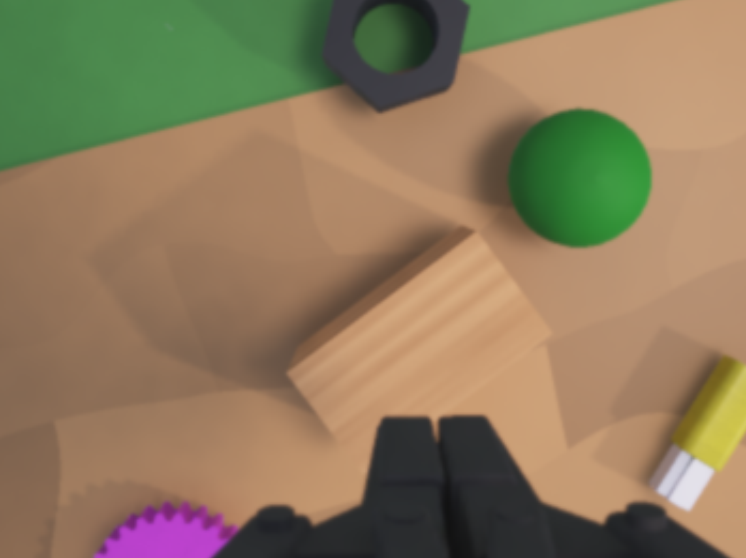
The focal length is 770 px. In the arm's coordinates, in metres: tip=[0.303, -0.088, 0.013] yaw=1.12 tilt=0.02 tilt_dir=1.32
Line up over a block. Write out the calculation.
Block: pixel (417, 343)
Going straight down, the gripper lands at: (410, 374)
Error right in the picture ≈ 0.002 m
Error up in the picture ≈ 0.009 m
Picture right, in the arm's axes = (cos(yaw), sin(yaw)) = (cos(1.12), sin(1.12)) = (0.436, 0.900)
Picture up, in the arm's axes = (-sin(yaw), cos(yaw)) = (-0.900, 0.436)
Move = error right × picture right + error up × picture up = 0.002 × (0.436, 0.900) + 0.009 × (-0.900, 0.436) = (-0.007, 0.006) m
New position = tip + move = (0.303, -0.088) + (-0.007, 0.006) = (0.296, -0.082) m
Distance to move = √((-0.007)² + 0.006²) = 0.009 m
Already lined up (within 0.02 m)? 0.009 < 0.02, so yes
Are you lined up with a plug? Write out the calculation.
Plug: pixel (710, 430)
Going straight down, the gripper lands at: (410, 374)
Error right in the picture ≈ 0.091 m
Error up in the picture ≈ -0.024 m
Picture right, in the arm's axes = (cos(yaw), sin(yaw)) = (cos(1.12), sin(1.12)) = (0.436, 0.900)
Picture up, in the arm's axes = (-sin(yaw), cos(yaw)) = (-0.900, 0.436)
Move = error right × picture right + error up × picture up = 0.091 × (0.436, 0.900) + (-0.024) × (-0.900, 0.436) = (0.061, 0.071) m
New position = tip + move = (0.303, -0.088) + (0.061, 0.071) = (0.364, -0.017) m
Distance to move = √(0.061² + 0.071²) = 0.094 m
Lined up (within 0.02 m)? 0.094 ≥ 0.02, so no
